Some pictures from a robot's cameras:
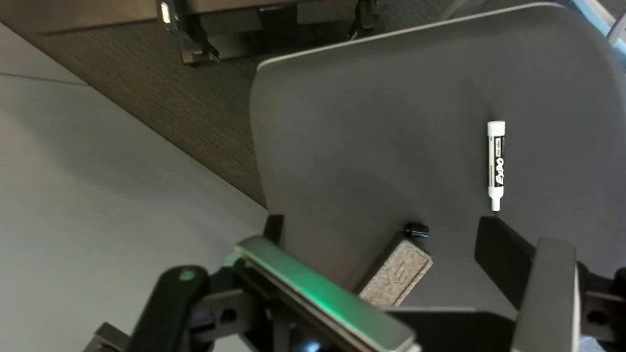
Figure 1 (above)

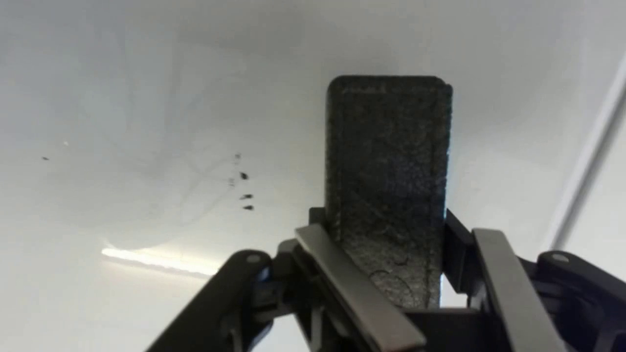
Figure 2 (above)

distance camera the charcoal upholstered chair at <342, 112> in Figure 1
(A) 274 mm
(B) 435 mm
(B) 435 mm
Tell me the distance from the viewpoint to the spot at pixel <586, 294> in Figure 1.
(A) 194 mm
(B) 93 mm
(B) 93 mm
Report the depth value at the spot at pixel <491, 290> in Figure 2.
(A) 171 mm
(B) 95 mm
(B) 95 mm
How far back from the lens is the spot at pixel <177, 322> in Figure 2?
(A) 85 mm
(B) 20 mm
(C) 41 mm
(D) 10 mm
(A) 85 mm
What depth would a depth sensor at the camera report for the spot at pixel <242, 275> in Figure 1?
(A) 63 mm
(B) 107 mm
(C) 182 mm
(B) 107 mm
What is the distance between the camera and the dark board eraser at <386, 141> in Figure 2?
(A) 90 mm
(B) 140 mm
(B) 140 mm
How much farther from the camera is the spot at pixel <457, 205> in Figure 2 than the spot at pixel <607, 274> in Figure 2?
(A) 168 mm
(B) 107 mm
(B) 107 mm
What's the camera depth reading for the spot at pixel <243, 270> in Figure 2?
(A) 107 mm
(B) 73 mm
(A) 107 mm
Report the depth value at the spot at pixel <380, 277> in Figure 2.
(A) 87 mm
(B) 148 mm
(B) 148 mm
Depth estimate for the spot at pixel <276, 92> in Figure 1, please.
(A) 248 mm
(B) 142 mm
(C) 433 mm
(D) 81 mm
(C) 433 mm
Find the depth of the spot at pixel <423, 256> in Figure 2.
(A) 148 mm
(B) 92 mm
(A) 148 mm
